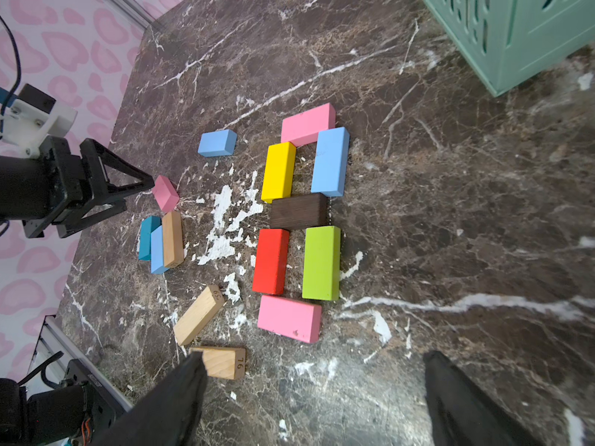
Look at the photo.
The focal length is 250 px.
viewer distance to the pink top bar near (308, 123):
26.4 centimetres.
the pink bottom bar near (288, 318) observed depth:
22.6 centimetres.
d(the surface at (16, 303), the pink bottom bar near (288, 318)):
69.3 centimetres.
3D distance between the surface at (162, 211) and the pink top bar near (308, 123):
26.5 centimetres.
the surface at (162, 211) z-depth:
39.5 centimetres.
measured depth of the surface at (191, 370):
8.8 centimetres.
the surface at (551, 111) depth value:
16.0 centimetres.
